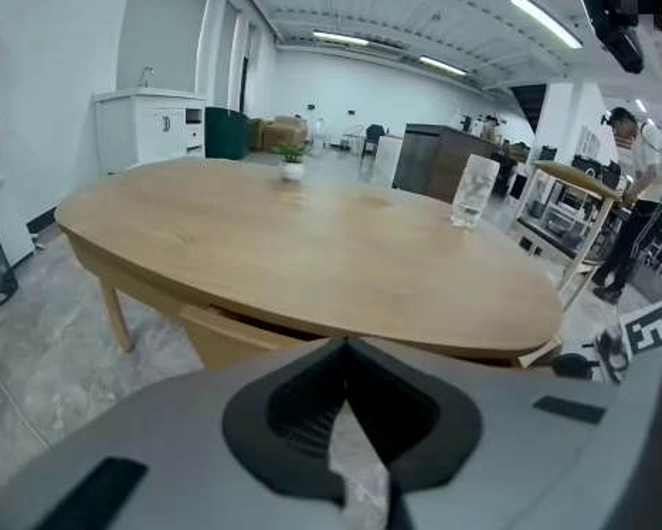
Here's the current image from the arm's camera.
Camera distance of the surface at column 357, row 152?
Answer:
4.64 m
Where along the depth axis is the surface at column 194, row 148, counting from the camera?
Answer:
1.74 m
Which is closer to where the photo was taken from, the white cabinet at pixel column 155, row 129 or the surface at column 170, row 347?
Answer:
The surface at column 170, row 347
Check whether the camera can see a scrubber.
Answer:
No
